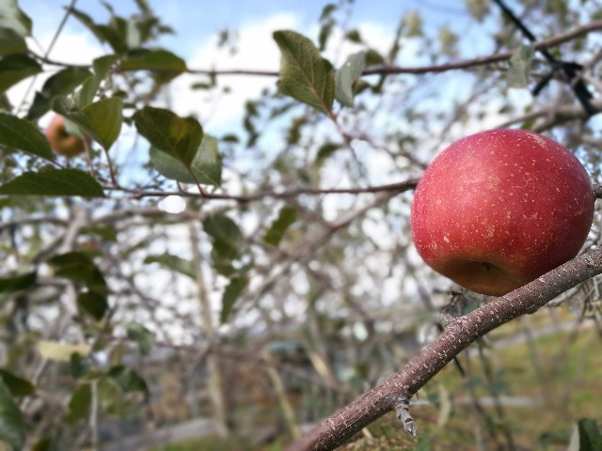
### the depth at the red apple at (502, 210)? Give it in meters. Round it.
About 0.43 m.

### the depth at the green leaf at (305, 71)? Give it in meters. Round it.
About 0.55 m.

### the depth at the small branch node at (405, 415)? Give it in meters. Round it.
About 0.35 m.

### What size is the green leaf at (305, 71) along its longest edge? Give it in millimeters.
About 62 mm.

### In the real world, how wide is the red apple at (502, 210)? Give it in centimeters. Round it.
About 8 cm.

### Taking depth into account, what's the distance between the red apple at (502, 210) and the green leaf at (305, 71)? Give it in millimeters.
About 179 mm.

